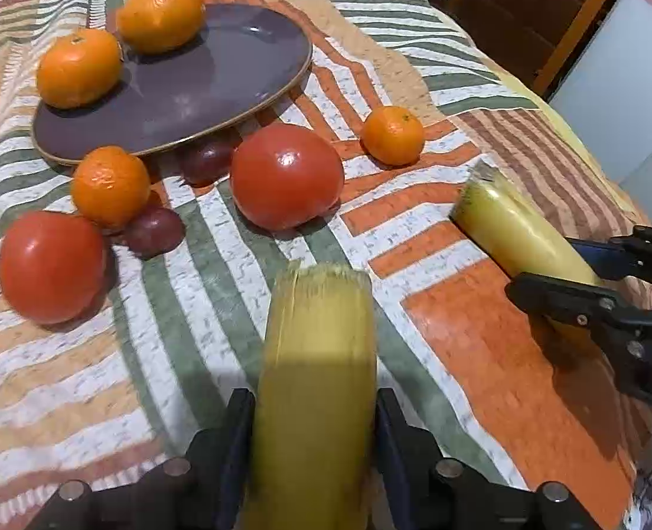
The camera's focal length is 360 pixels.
depth at the small orange at pixel (394, 136):
17.5 centimetres
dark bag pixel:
Not visible
measured depth of the purple plate at pixel (221, 85):
20.0 centimetres
direct distance the spot at pixel (235, 116)–the spot at pixel (64, 150):
10.1 centimetres
